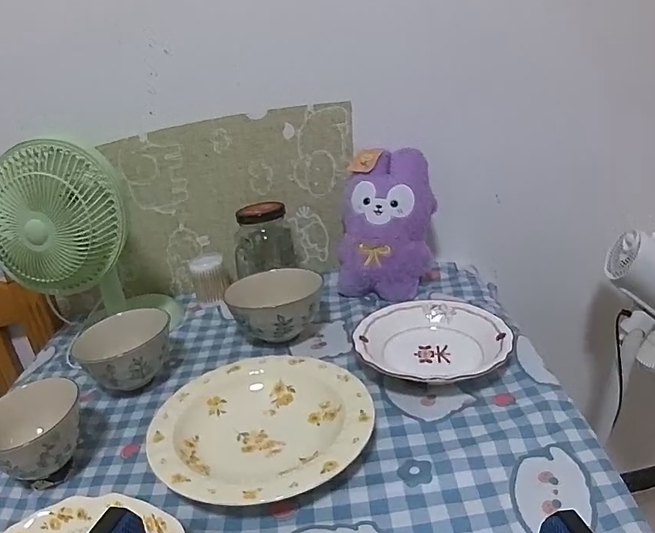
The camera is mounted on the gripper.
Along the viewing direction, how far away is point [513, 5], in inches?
25.3 in from the camera.
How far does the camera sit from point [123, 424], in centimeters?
Close to 46.7 cm.
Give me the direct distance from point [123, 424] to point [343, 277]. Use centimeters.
Approximately 36.9 cm.
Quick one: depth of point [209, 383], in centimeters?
46.6 cm, roughly.
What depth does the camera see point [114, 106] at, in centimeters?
Approximately 68.2 cm.
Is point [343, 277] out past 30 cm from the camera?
yes
